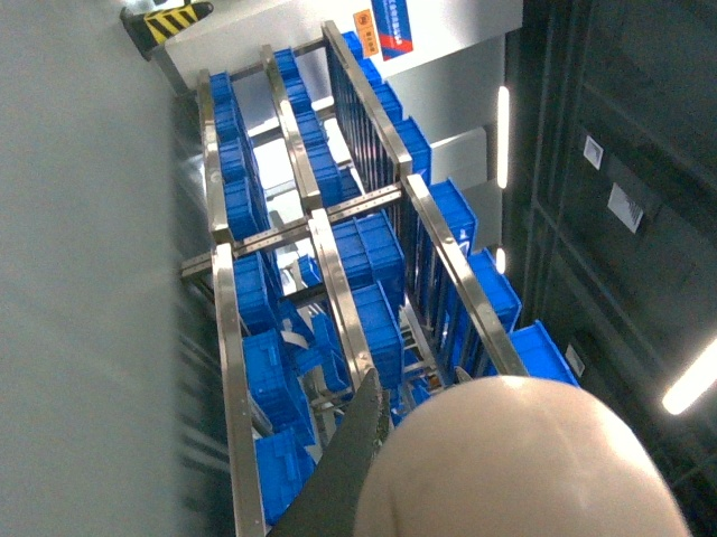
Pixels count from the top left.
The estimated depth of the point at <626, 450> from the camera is 0.07 metres.
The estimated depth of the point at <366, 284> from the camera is 2.31 metres.
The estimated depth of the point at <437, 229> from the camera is 2.16 metres.
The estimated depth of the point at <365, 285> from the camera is 2.32 metres.
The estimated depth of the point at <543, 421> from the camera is 0.08 metres.
